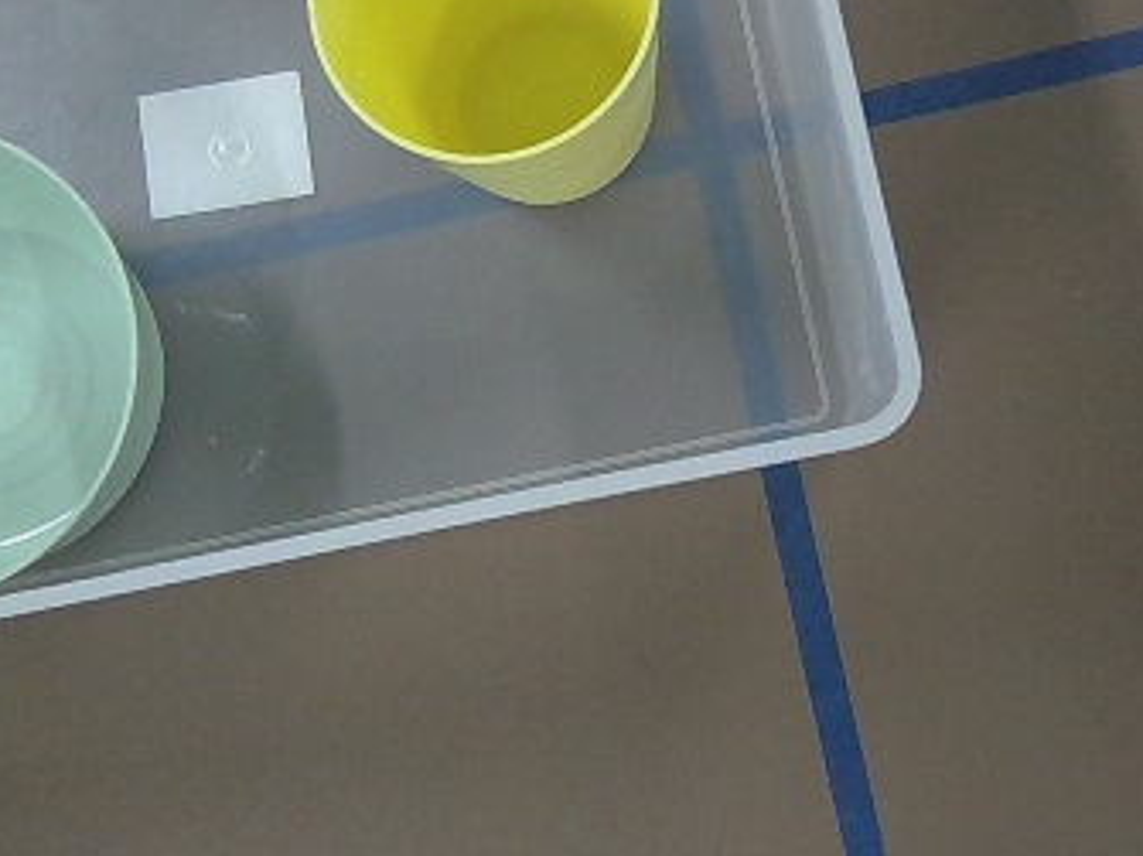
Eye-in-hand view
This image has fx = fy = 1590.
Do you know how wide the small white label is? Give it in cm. 4.4
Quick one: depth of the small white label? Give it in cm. 42.7
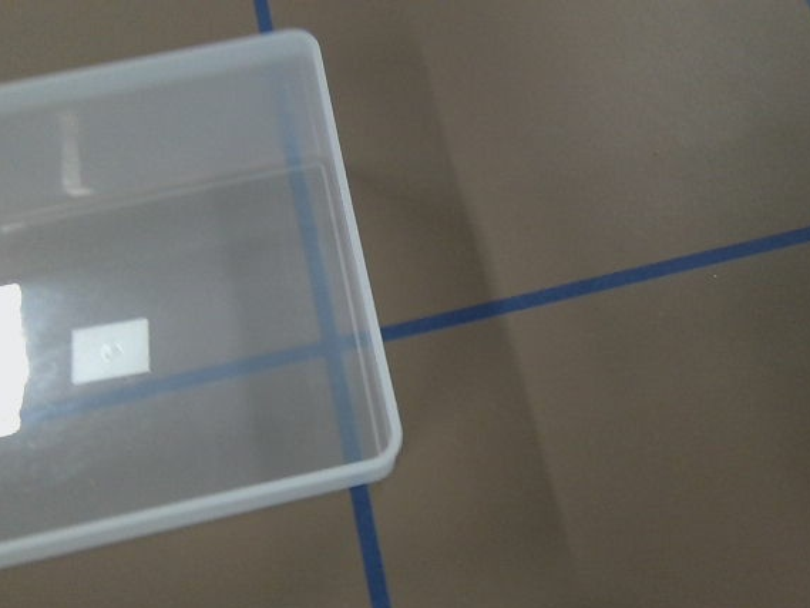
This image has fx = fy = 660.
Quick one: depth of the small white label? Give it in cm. 39.3
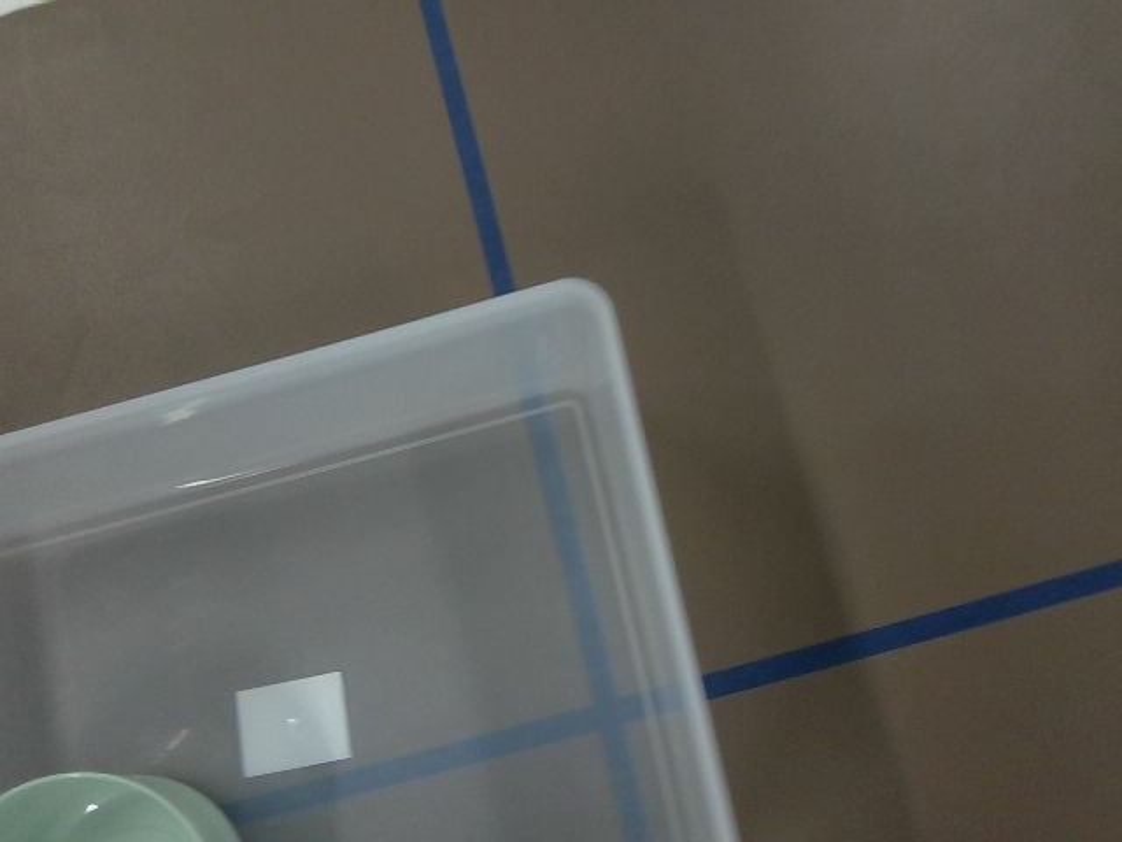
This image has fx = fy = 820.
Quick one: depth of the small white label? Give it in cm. 30.6
